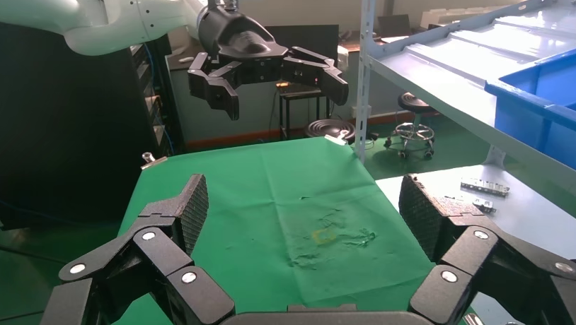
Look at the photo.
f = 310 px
Operator: In terms of distance from the camera, by what margin does point [77, 240] exceed point [505, 82]? Give it in feet.
Robot: 5 ft
Operator: Find how much deeper point [411, 104] is than point [85, 186] in this image. Give it in feet.
Robot: 1 ft
Operator: Has point [98, 90] got more than 10 ft of space between it and the camera?
Robot: no
Operator: Looking at this photo, what's the depth of point [202, 116]? Give it in feet.
Robot: 8 ft
Operator: What's the camera's distance to point [391, 133]? Give it in feet.
Robot: 8 ft
